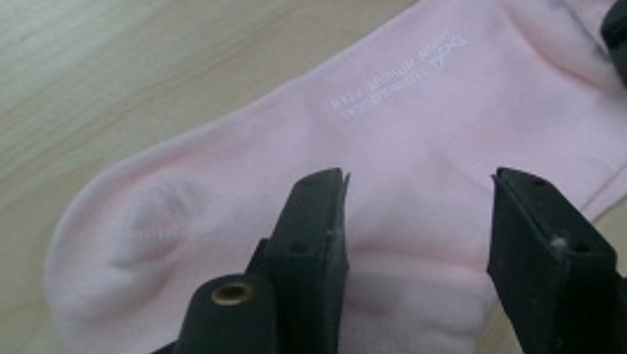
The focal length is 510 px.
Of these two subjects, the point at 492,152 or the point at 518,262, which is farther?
the point at 492,152

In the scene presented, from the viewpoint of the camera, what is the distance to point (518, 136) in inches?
5.46

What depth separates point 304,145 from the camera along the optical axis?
5.15 inches

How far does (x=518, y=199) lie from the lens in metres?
0.083

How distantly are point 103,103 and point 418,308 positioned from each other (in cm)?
10.7

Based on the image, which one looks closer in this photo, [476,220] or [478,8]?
[476,220]

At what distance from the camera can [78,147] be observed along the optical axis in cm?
14.6

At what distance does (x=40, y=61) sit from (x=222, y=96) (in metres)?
0.056

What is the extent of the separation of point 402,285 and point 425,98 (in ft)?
0.197

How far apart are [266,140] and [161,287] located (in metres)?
0.044

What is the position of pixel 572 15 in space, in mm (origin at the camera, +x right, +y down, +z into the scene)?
(84, -53, 156)

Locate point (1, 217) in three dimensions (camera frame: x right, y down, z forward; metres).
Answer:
(-0.078, 0.010, 0.136)

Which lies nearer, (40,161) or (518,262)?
(518,262)

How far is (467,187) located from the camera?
125mm

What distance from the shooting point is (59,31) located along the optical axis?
0.545 feet

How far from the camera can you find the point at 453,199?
122 millimetres

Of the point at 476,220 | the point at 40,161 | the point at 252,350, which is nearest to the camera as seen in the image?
the point at 252,350

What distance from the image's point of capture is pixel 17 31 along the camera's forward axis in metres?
0.166

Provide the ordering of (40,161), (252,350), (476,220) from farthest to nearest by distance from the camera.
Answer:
(40,161) → (476,220) → (252,350)

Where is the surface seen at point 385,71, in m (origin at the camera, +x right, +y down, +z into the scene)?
(0.022, -0.032, 0.150)

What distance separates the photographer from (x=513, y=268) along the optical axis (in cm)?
8.1

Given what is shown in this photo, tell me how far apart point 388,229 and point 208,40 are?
0.090 meters
